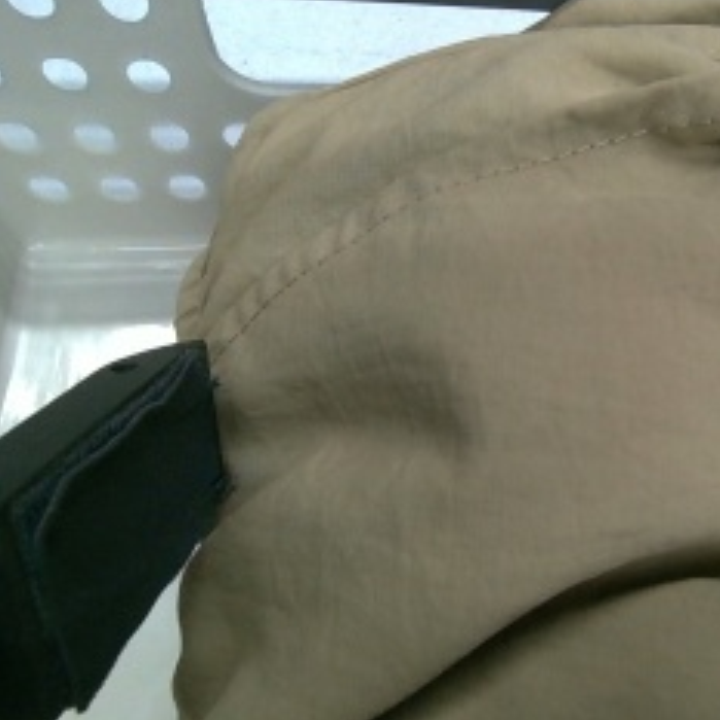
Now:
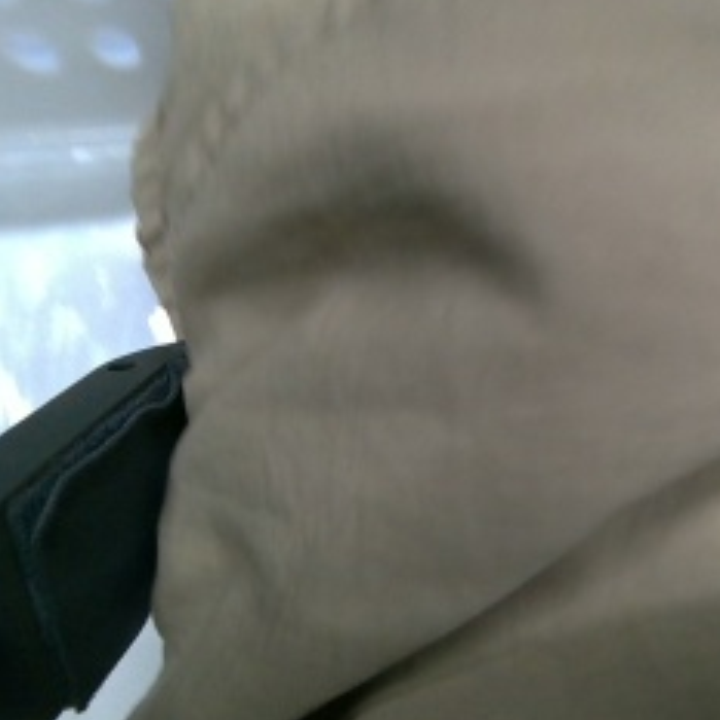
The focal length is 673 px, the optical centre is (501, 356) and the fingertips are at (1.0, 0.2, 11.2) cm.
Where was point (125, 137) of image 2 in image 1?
[180, 259]
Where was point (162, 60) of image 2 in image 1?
[218, 204]
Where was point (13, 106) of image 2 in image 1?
[96, 226]
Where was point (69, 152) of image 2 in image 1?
[136, 263]
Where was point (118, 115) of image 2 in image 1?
[179, 237]
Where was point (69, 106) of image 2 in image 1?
[141, 228]
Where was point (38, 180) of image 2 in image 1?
[108, 284]
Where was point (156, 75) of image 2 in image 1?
[214, 209]
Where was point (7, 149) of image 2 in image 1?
[85, 259]
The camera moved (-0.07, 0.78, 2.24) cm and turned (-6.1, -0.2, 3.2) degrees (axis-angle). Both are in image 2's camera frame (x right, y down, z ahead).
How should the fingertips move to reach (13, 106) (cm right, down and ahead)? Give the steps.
In image 1: (96, 226)
Lens distortion: small
With the camera's turn undone = (96, 226) rotated by (6.1, 0.2, -3.2) degrees = (80, 174)
Shift in y = 174 - 106 = 68 px
Pixels from centre = 174 - 356 = -182 px
Depth = (focal length * move down - pixels from centre * move ahead) / shift = (673 * 0.78 - (-182) * 2.24) / 68 = (524.94 - (-407.68)) / 68 = 932.62 / 68 = 13.7 cm
Right of the camera = (x - centre x) * depth / focal length = (13 - 501) * 13.7 / 673 = -9.9 cm
Down from the camera = (y - centre y) * depth / focal length = (106 - 356) * 13.7 / 673 = -5.1 cm
Offset = (right, down, depth) - fingertips = (-9.9, -5.1, 13.7) - (1.0, 0.2, 11.2) = (-10.9, -5.3, 2.5) cm
Between the fingers? no
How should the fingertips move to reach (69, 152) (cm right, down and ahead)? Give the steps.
In image 1: (136, 263)
Lens distortion: small
With the camera's turn undone = (136, 263) rotated by (6.1, 0.2, -3.2) degrees = (125, 210)
Shift in y = 210 - 152 = 58 px
Pixels from centre = 210 - 356 = -146 px
Depth = (focal length * move down - pixels from centre * move ahead) / shift = (673 * 0.78 - (-146) * 2.24) / 58 = (524.94 - (-327.04)) / 58 = 851.98 / 58 = 14.7 cm
Right of the camera = (x - centre x) * depth / focal length = (69 - 501) * 14.7 / 673 = -9.4 cm
Down from the camera = (y - centre y) * depth / focal length = (152 - 356) * 14.7 / 673 = -4.5 cm
Offset = (right, down, depth) - fingertips = (-9.4, -4.5, 14.7) - (1.0, 0.2, 11.2) = (-10.4, -4.7, 3.5) cm
Between the fingers? no
